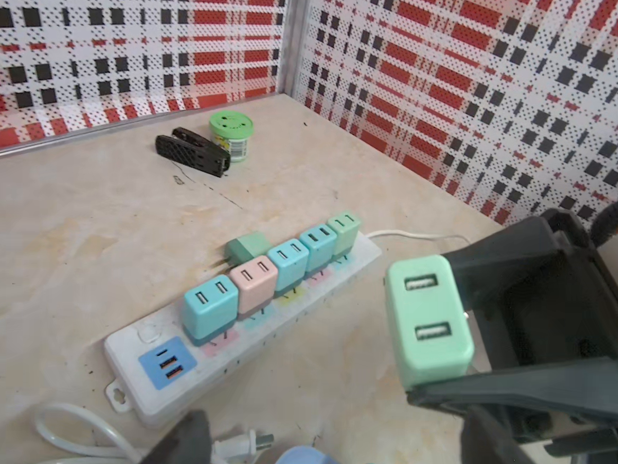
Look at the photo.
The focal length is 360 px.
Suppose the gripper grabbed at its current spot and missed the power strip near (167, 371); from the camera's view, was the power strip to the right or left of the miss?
left
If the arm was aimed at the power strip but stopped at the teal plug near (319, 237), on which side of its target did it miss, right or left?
right
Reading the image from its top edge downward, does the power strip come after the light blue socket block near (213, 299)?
yes
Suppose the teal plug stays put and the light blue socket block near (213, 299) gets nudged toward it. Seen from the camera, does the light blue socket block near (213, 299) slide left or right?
right
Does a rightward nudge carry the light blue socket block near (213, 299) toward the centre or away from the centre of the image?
toward the centre
